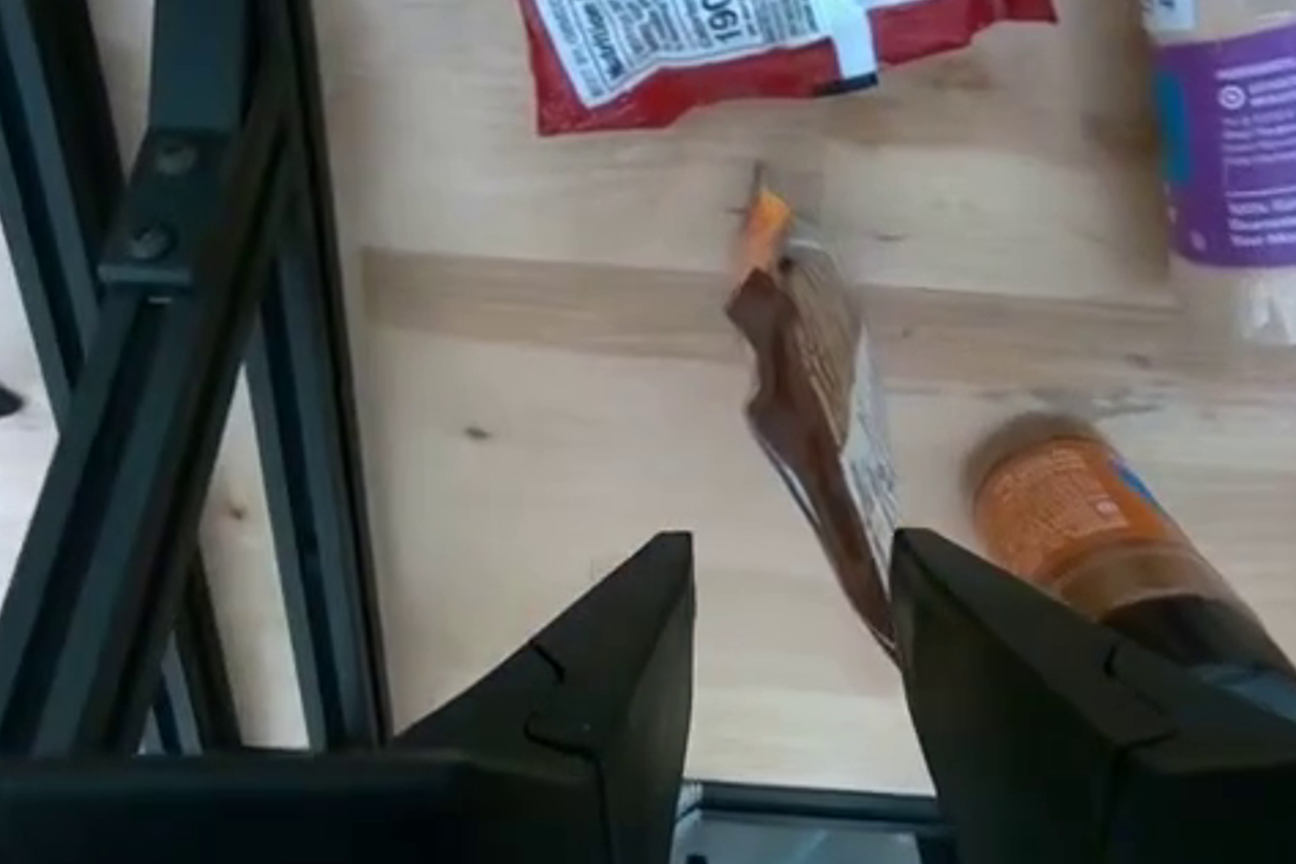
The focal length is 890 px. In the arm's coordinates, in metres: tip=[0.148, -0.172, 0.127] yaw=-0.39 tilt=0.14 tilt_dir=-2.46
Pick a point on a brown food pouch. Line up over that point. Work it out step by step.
Brown food pouch: at (813, 422)
Going straight down, the gripper lands at: (784, 438)
Offset right in the image: about 0.004 m
Offset up in the image: about 0.003 m
Image right, in the arm's axes = (cos(yaw), sin(yaw)) = (cos(-0.39), sin(-0.39)) = (0.925, -0.380)
Image up, in the arm's axes = (-sin(yaw), cos(yaw)) = (0.380, 0.925)
Move = offset right * image right + offset up * image up = 0.004 * (0.925, -0.380) + 0.003 * (0.380, 0.925) = (0.005, 0.001) m
Goal = tip + move = (0.148, -0.172) + (0.005, 0.001) = (0.153, -0.171) m
Length of the move = sqrt(0.005^2 + 0.001^2) = 0.005 m
Lined up already (within 0.02 m)? 0.005 < 0.02, so yes
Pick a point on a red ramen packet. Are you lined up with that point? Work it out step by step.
Red ramen packet: at (764, 1)
Going straight down, the gripper lands at: (784, 438)
Offset right in the image: about -0.006 m
Offset up in the image: about 0.058 m
Image right, in the arm's axes = (cos(yaw), sin(yaw)) = (cos(-0.39), sin(-0.39)) = (0.925, -0.380)
Image up, in the arm's axes = (-sin(yaw), cos(yaw)) = (0.380, 0.925)
Move = offset right * image right + offset up * image up = -0.006 * (0.925, -0.380) + 0.058 * (0.380, 0.925) = (0.016, 0.056) m
Goal = tip + move = (0.148, -0.172) + (0.016, 0.056) = (0.164, -0.116) m
Length of the move = sqrt(0.016^2 + 0.056^2) = 0.058 m
Lined up (within 0.02 m)? 0.058 >= 0.02, so no
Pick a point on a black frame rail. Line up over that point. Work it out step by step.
Black frame rail: at (233, 313)
Going straight down, the gripper lands at: (784, 438)
Offset right in the image: about -0.118 m
Offset up in the image: about -0.002 m
Image right, in the arm's axes = (cos(yaw), sin(yaw)) = (cos(-0.39), sin(-0.39)) = (0.925, -0.380)
Image up, in the arm's axes = (-sin(yaw), cos(yaw)) = (0.380, 0.925)
Move = offset right * image right + offset up * image up = -0.118 * (0.925, -0.380) + (-0.002) * (0.380, 0.925) = (-0.110, 0.043) m
Goal = tip + move = (0.148, -0.172) + (-0.110, 0.043) = (0.038, -0.129) m
Length of the move = sqrt((-0.110)^2 + 0.043^2) = 0.118 m
Lined up already (within 0.02 m)? 0.118 >= 0.02, so no
